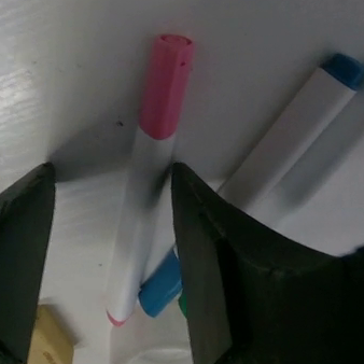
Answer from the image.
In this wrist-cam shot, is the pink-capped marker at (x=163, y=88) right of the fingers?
Yes
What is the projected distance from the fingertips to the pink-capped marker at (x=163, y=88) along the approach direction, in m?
Around 0.007 m
